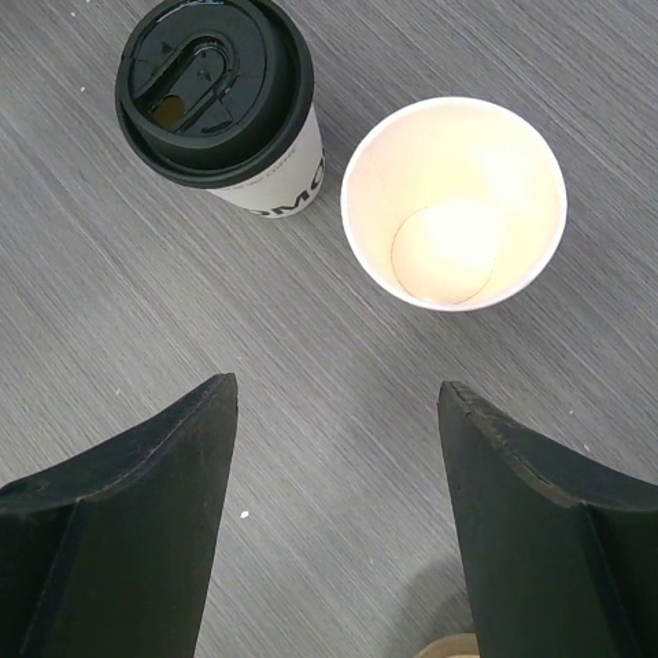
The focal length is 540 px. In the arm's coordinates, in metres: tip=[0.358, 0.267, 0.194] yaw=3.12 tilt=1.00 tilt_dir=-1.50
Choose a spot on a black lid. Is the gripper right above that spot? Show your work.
Black lid: at (207, 81)
Where the gripper would land: (379, 392)
Error right in the picture ≈ -0.064 m
Error up in the picture ≈ 0.129 m
Picture right, in the arm's axes = (cos(yaw), sin(yaw)) = (cos(3.12), sin(3.12)) = (-1.000, 0.022)
Picture up, in the arm's axes = (-sin(yaw), cos(yaw)) = (-0.022, -1.000)
Move = error right · picture right + error up · picture up = -0.064 · (-1.000, 0.022) + 0.129 · (-0.022, -1.000) = (0.061, -0.130) m
New position = tip + move = (0.358, 0.267) + (0.061, -0.130) = (0.419, 0.137) m
Length of the move = √(0.061² + (-0.130)²) = 0.144 m
Lined up (within 0.02 m)? 0.144 ≥ 0.02, so no
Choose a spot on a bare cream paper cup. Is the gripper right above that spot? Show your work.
Bare cream paper cup: at (454, 199)
Where the gripper would land: (379, 392)
Error right in the picture ≈ 0.044 m
Error up in the picture ≈ 0.111 m
Picture right, in the arm's axes = (cos(yaw), sin(yaw)) = (cos(3.12), sin(3.12)) = (-1.000, 0.022)
Picture up, in the arm's axes = (-sin(yaw), cos(yaw)) = (-0.022, -1.000)
Move = error right · picture right + error up · picture up = 0.044 · (-1.000, 0.022) + 0.111 · (-0.022, -1.000) = (-0.046, -0.110) m
New position = tip + move = (0.358, 0.267) + (-0.046, -0.110) = (0.312, 0.157) m
Length of the move = √((-0.046)² + (-0.110)²) = 0.119 m
Lined up (within 0.02 m)? 0.119 ≥ 0.02, so no
